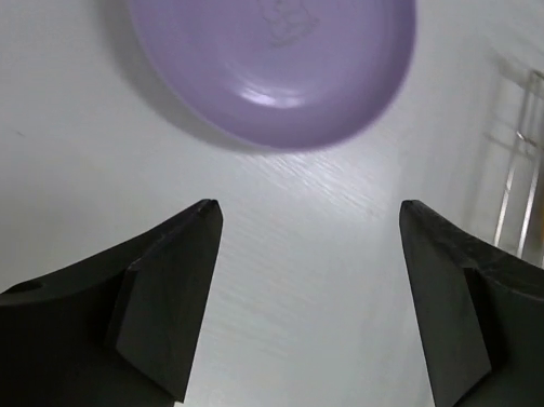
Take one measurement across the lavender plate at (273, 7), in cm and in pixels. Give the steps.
True span ≈ 19.3 cm
Edge pixels: (134, 23), (414, 23)
Span in the image = 414 - 134 = 280 px
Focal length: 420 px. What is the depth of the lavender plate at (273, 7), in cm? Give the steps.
Depth = focal length * true span / span in the image = 420 * 19.3 / 280 = 28.9 cm
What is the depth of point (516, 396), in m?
0.07
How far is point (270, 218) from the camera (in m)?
0.29
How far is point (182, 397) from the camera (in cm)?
11.1
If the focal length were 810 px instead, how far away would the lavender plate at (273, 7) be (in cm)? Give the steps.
Depth = focal length * true span / span in the image = 810 * 19.3 / 280 = 55.8 cm
